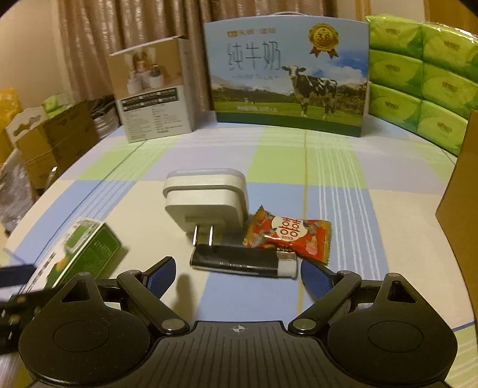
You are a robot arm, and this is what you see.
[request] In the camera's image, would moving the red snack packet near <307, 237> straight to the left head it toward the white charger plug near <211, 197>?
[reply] Yes.
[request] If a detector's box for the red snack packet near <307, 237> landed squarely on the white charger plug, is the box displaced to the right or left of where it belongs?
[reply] Left.
